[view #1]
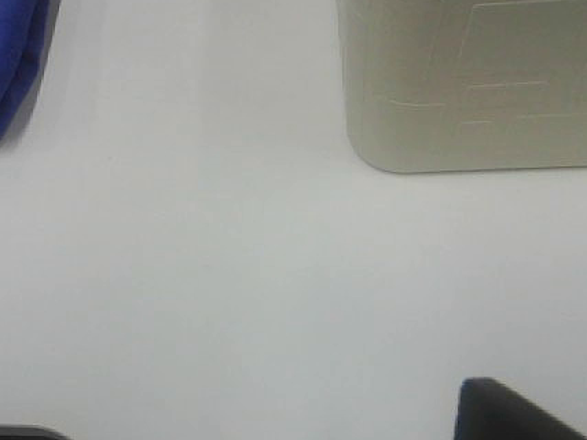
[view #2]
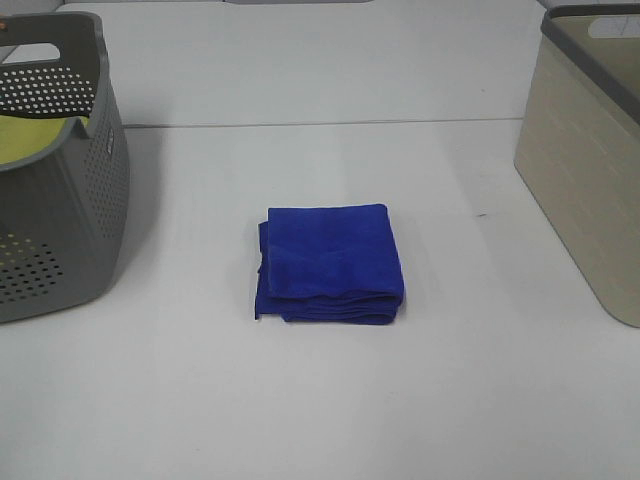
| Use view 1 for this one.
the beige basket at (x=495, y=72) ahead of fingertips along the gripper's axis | 21 cm |
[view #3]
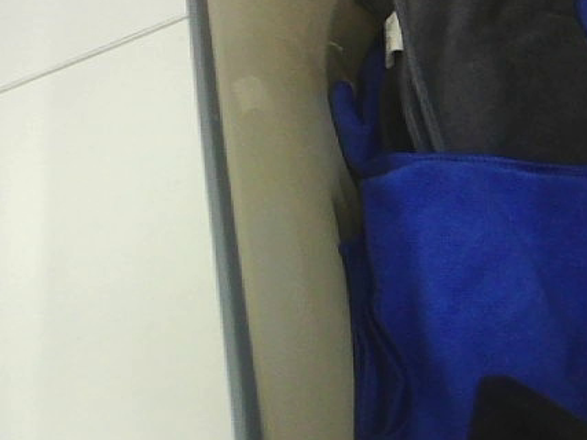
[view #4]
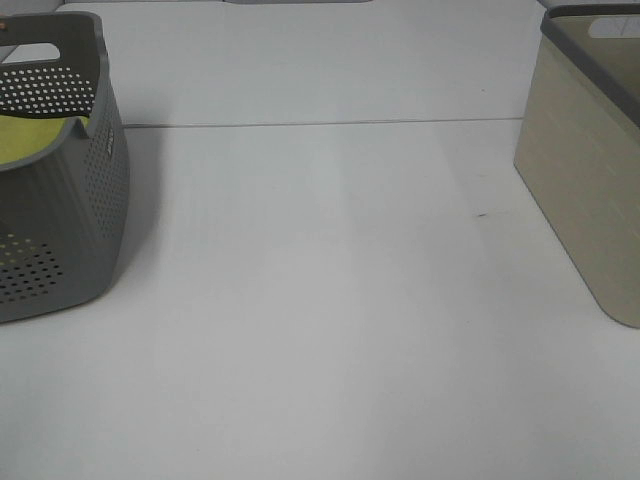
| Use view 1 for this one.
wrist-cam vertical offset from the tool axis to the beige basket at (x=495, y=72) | 4 cm up |
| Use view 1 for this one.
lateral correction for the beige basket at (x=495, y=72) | 12 cm right |
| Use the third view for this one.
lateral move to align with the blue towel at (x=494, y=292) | 12 cm right |
